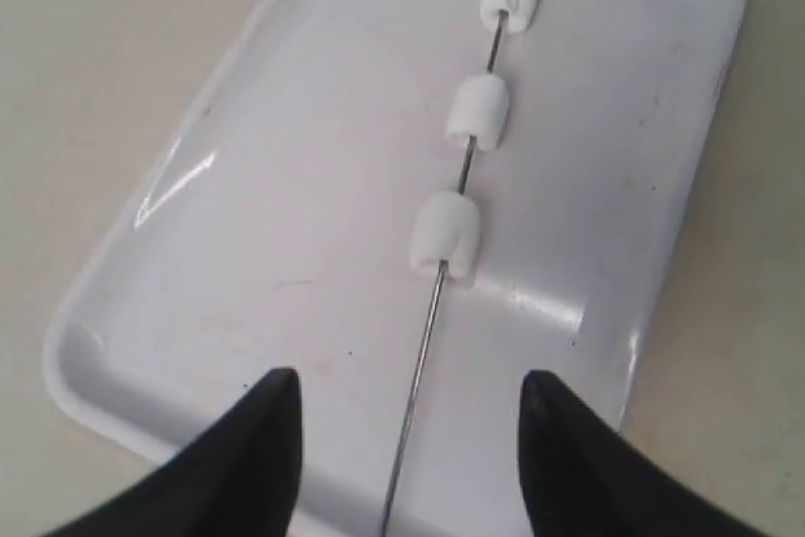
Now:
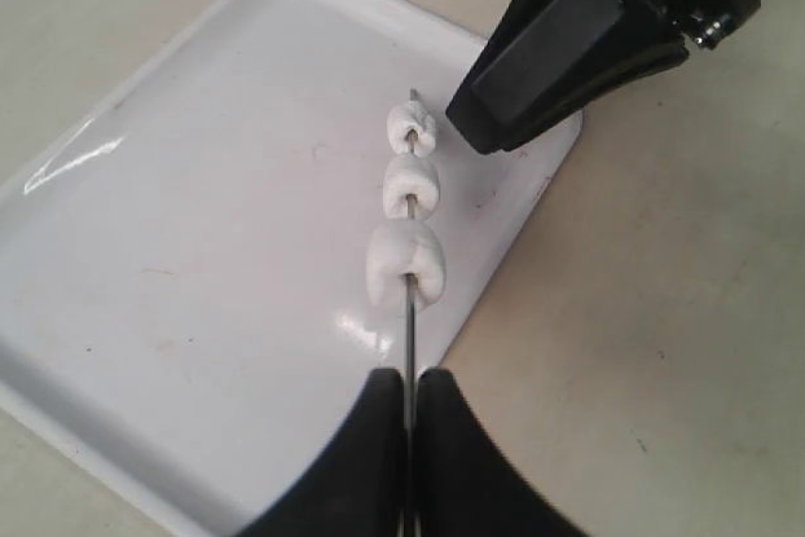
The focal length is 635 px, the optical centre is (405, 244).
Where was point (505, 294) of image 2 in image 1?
[705, 223]
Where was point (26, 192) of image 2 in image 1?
[137, 225]
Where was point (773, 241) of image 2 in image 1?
out of view
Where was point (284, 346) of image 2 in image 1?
[453, 339]
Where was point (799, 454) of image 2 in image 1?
out of view
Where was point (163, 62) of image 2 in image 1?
[239, 51]
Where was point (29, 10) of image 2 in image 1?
[89, 34]
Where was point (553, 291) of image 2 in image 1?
[767, 206]
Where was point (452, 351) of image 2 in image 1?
[657, 306]
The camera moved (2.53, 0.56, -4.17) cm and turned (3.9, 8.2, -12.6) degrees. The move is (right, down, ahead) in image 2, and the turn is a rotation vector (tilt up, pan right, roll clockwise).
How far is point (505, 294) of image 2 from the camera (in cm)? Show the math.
Same point in image 1: (705, 223)
Lens distortion: small
Corrected for the turn = (705, 223) rotated by (-3.9, -8.2, 12.6) degrees = (595, 319)
Parallax in x = 595 - 505 = 90 px
Pixels from centre = 595 - 405 = 190 px
Depth = (focal length × move right - pixels from centre × move ahead) / parallax = (635 × 2.53 - 190 × (-4.17)) / 90 = (1606.55 - (-792.3)) / 90 = 2398.85 / 90 = 26.7 cm
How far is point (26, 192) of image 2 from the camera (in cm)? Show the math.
Same point in image 1: (137, 225)
Lens distortion: small
Corrected for the turn = (137, 225) rotated by (-3.9, -8.2, 12.6) degrees = (31, 196)
Parallax in x = 31 - 26 = 5 px, too small to triangulate
Depth by eye ≈ 27.4 cm
